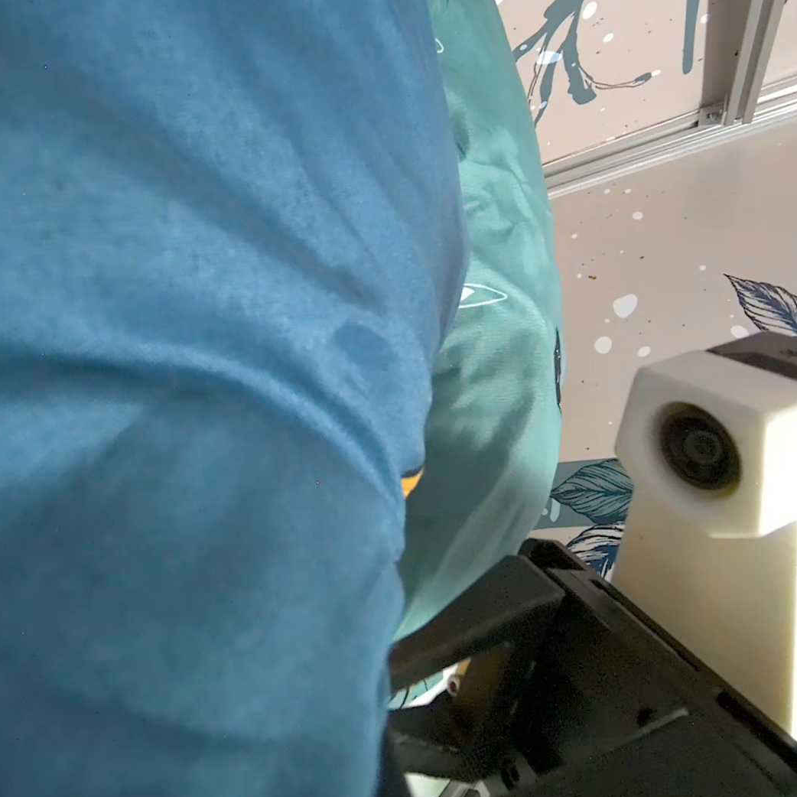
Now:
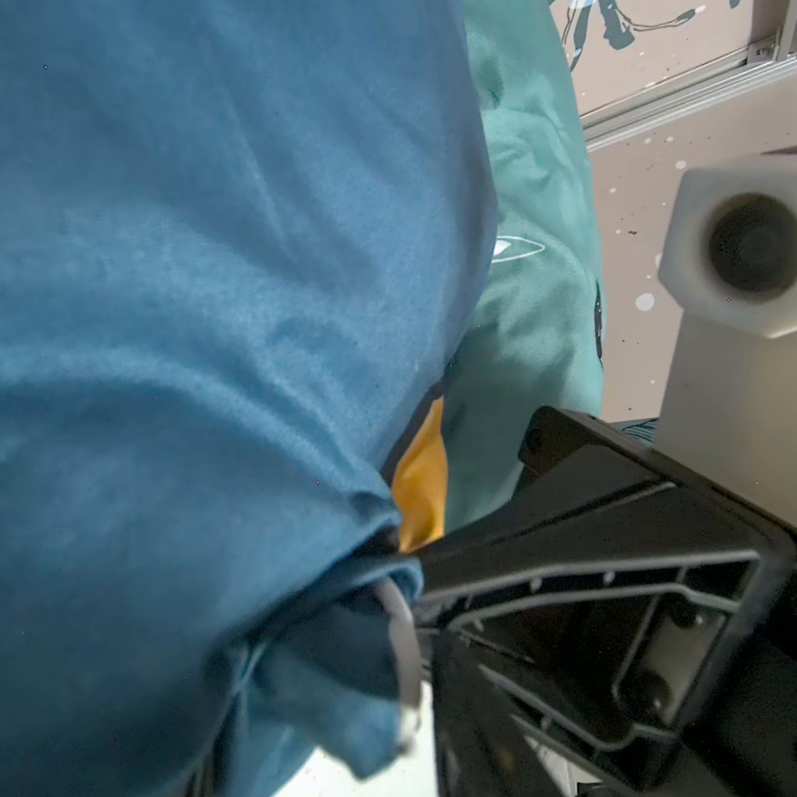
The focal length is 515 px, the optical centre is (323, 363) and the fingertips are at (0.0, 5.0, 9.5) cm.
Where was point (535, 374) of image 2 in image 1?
[495, 419]
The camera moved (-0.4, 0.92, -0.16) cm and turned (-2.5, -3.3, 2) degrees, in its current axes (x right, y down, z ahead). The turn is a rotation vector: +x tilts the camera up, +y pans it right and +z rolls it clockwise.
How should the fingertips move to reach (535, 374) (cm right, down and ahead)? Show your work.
In image 1: (495, 419)
Lens distortion: small, but non-square pixels can throw off triangulation
Depth: about 31.8 cm
Right of the camera = (x - centre x) * depth / focal length = (535 - 323) * 31.8 / 515 = 13.1 cm
Down from the camera = (y - centre y) * depth / focal length = (374 - 363) * 31.8 / 515 = 0.7 cm
Offset = (right, down, depth) - fingertips = (13.1, 0.7, 31.8) - (0.0, 5.0, 9.5) = (13.1, -4.3, 22.3) cm
If I closed now, would that point be between the fingertips? no
